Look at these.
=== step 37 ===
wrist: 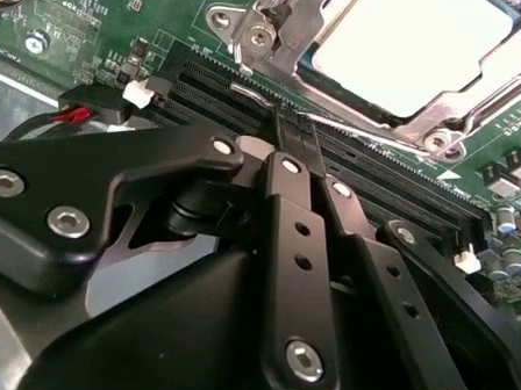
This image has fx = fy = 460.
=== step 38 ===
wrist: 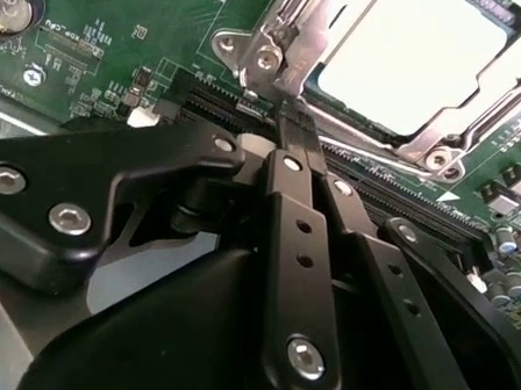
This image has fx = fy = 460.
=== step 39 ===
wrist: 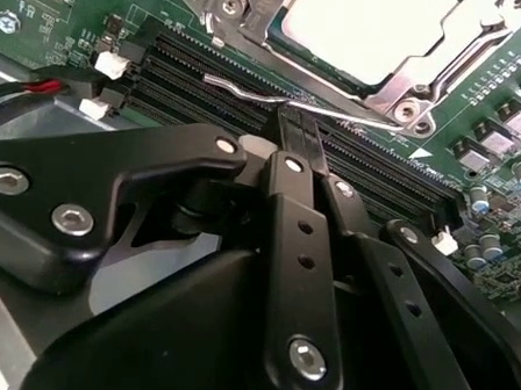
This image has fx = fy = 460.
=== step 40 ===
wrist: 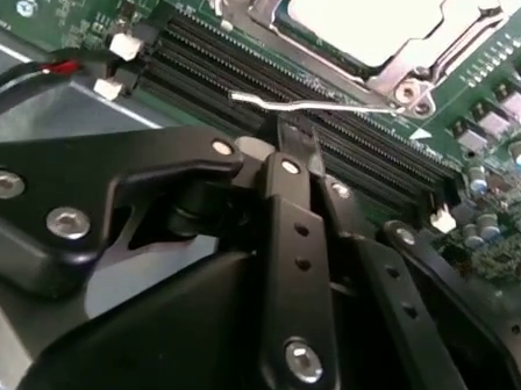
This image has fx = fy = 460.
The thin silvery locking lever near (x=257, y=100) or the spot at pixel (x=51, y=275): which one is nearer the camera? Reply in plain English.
Looks like the spot at pixel (x=51, y=275).
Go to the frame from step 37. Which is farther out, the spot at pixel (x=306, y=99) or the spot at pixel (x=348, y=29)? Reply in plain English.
My answer is the spot at pixel (x=306, y=99).
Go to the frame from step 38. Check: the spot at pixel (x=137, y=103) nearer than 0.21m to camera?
Yes.
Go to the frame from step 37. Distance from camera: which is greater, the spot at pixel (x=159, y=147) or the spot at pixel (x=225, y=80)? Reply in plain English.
That would be the spot at pixel (x=225, y=80).
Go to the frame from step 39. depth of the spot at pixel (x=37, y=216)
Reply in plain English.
Approximately 0.069m.
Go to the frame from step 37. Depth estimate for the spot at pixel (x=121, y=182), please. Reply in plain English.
Maybe 0.086m.
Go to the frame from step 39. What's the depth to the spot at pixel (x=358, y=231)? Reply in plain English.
Close to 0.110m.
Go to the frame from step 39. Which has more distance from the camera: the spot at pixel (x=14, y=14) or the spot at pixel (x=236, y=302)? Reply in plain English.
The spot at pixel (x=14, y=14) is farther.
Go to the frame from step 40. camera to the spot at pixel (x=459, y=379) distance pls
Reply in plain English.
Its depth is about 0.075m.
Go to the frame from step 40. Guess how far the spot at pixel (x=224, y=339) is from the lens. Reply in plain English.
0.071m or so.
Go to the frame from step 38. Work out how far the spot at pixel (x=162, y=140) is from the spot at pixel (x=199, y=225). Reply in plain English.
0.023m or so.
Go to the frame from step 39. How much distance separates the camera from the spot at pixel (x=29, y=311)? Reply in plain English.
Maybe 0.067m.
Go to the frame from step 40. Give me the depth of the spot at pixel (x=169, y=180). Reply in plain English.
The spot at pixel (x=169, y=180) sits about 0.099m away.
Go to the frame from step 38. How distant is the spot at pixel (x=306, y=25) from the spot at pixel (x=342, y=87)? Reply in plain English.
Estimated: 0.023m.
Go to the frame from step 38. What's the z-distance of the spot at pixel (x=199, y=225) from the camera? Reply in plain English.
Looks like 0.112m.
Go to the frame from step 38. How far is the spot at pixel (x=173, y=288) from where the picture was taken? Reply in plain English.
Looks like 0.075m.
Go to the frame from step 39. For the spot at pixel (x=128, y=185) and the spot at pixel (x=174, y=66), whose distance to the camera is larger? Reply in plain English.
Probably the spot at pixel (x=174, y=66).
